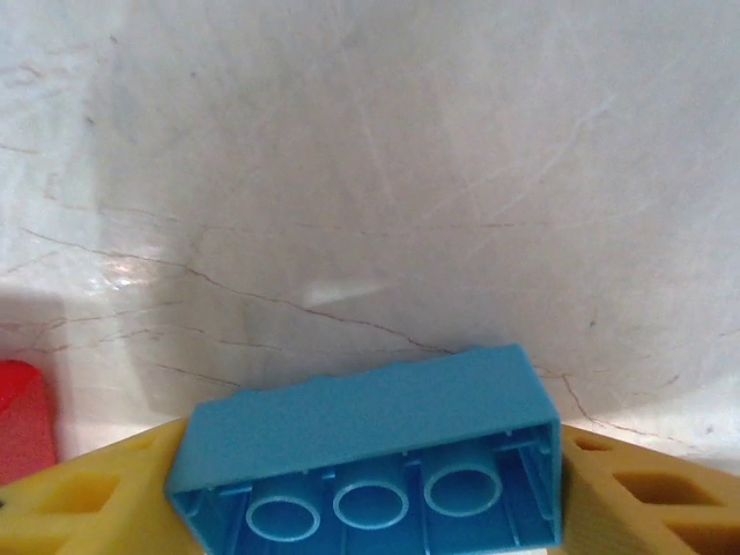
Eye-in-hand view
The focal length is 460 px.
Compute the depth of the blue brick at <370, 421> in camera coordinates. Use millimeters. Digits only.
74
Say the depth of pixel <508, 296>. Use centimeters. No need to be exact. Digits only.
9
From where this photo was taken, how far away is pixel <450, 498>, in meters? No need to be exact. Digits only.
0.08
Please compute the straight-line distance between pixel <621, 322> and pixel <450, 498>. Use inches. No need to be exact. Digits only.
2
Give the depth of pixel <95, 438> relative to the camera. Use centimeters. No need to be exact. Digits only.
10
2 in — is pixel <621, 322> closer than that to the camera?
Nope
